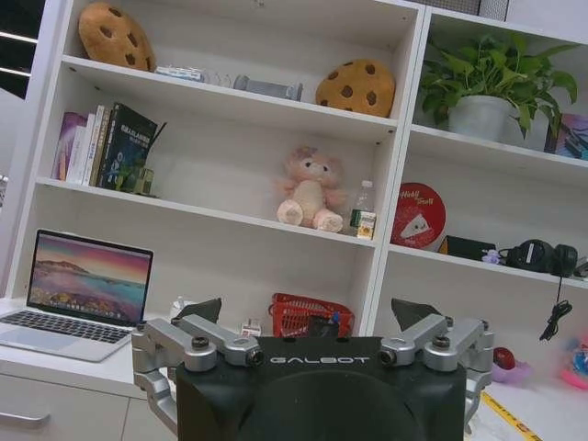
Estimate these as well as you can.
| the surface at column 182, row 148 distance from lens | 123 cm |
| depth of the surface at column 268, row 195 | 124 cm |
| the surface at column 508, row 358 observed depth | 112 cm |
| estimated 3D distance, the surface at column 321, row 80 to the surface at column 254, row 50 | 25 cm |
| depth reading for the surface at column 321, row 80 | 123 cm |
